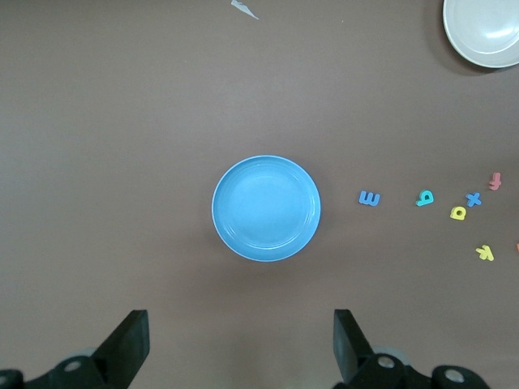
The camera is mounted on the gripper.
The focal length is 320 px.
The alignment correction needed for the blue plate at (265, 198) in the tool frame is 16 mm right and 24 mm up.
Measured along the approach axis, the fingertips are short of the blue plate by 424 mm.
